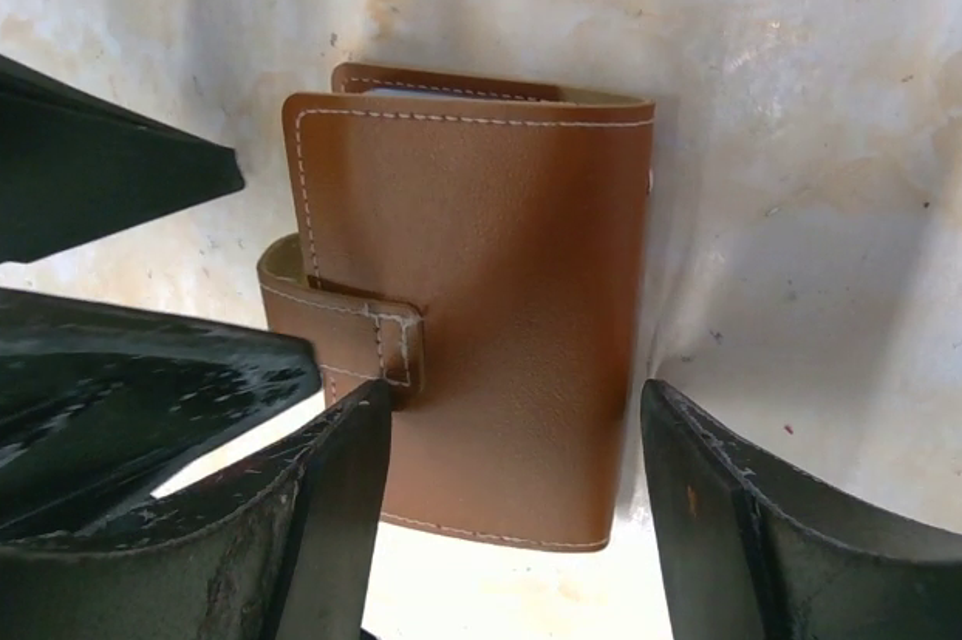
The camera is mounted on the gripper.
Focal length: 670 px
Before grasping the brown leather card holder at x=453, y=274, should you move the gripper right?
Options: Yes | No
No
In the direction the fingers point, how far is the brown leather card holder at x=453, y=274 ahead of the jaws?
10 millimeters
